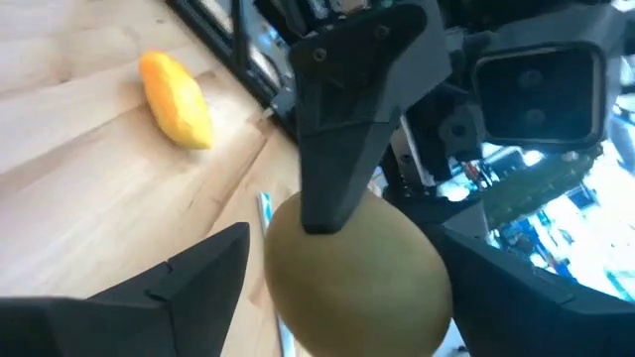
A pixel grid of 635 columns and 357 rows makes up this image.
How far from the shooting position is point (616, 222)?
3847 millimetres

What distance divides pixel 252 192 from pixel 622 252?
16.687ft

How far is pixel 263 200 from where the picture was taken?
0.410 m

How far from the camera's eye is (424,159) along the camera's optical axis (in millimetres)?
165

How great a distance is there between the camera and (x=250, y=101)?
53.7 cm

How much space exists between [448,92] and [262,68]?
0.497 m

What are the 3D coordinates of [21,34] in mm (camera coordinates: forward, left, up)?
(278, 256, 127)

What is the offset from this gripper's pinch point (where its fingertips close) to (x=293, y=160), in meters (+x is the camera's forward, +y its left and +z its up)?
(0.433, 0.047, 0.052)

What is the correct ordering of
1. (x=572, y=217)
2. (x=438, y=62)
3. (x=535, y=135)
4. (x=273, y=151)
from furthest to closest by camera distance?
(x=572, y=217) > (x=273, y=151) > (x=535, y=135) > (x=438, y=62)

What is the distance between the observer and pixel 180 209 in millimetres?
309

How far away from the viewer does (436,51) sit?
11.3cm

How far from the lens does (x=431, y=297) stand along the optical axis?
8.1 cm

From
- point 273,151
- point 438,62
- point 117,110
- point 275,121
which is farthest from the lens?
point 275,121

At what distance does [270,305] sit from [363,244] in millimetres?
277

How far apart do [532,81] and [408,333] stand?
0.385 ft

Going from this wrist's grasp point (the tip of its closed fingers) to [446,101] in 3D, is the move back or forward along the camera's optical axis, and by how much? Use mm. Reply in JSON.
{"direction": "forward", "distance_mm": 38}

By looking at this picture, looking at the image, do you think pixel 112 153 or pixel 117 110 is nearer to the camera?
pixel 112 153

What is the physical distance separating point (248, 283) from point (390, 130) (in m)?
0.265

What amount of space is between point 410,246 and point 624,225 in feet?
17.221

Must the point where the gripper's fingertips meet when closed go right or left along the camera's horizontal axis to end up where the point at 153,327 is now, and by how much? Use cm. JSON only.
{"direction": "left", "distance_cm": 3.8}

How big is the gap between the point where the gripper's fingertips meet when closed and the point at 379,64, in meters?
0.063

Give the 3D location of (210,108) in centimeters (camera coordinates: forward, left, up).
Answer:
(43.8, 14.2, 9.8)

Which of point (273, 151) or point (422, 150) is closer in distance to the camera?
point (422, 150)

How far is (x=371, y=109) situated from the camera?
0.345 ft

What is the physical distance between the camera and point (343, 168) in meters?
0.096

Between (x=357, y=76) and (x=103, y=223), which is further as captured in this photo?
(x=103, y=223)

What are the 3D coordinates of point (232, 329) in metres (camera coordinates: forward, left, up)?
(0.283, 0.073, -0.132)
